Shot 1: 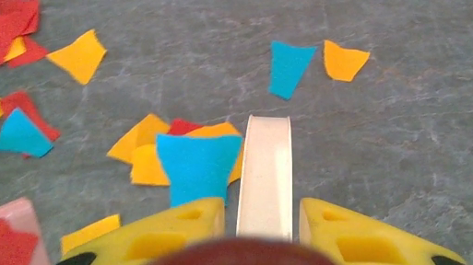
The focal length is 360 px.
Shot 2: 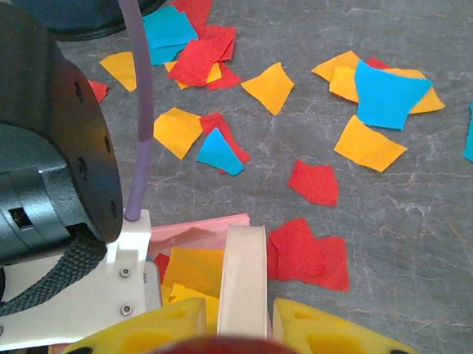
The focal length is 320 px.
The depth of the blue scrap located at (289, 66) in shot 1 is 36.9 centimetres.
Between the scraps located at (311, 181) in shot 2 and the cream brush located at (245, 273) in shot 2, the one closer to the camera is the cream brush.
